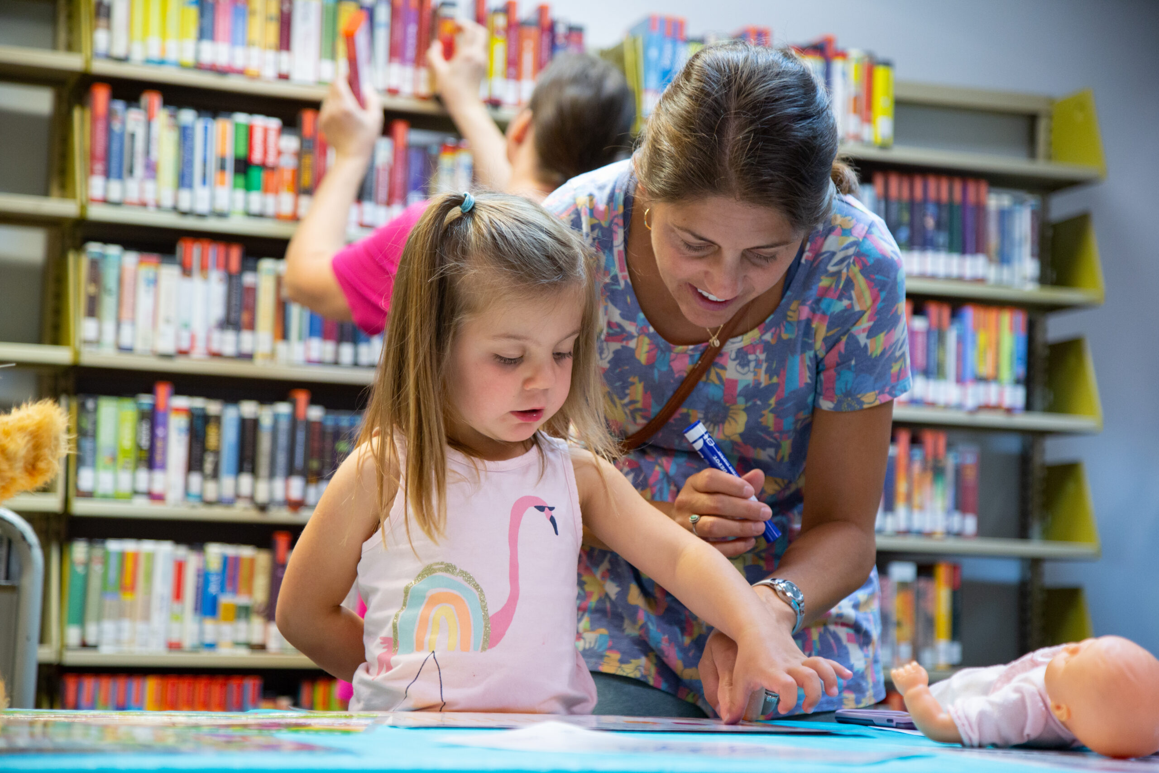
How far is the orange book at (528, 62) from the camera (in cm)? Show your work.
Opposite edges: (528, 20), (527, 102)
Real span ≈ 23.5 cm
Span in the image = √((528 − 527)² + (102 − 20)²) = 82 px
Focal length ≈ 1090 px
Distance = focal length × real span ÷ span in the image = 1090 × 23.5 ÷ 82 = 312.4 cm
